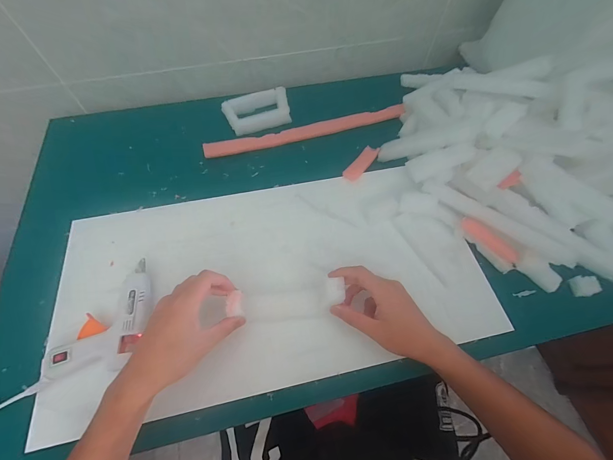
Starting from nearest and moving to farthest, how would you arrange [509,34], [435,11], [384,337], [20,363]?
[384,337], [20,363], [509,34], [435,11]

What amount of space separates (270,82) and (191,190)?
334 millimetres

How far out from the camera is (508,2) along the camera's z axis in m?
0.520

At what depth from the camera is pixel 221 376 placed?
33.3 cm

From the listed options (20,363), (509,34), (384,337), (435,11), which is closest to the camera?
(384,337)

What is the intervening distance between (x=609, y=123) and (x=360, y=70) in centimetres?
47.6

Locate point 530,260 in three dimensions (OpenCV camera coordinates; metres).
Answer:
(0.315, 0.043, 0.393)

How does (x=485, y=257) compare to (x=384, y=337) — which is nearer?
(x=384, y=337)

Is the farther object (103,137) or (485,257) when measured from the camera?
(103,137)

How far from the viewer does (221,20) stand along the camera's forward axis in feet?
1.675

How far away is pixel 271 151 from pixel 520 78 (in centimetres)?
45.5

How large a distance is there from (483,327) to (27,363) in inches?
24.30

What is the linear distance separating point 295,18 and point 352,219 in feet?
1.361

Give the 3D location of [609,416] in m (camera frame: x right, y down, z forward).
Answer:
(0.886, 0.547, 0.820)

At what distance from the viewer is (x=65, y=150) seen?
526 mm

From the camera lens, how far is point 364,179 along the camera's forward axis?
1.571ft

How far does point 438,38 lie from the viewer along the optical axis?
0.663 metres

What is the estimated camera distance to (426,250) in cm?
42.3

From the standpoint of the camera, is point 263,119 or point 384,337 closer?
point 384,337

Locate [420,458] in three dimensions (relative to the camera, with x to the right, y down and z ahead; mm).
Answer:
(167, 336, 412)

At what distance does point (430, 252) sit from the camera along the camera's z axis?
42.2 cm

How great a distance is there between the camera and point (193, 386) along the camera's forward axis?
31.5 cm

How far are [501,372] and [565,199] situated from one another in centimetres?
94.5
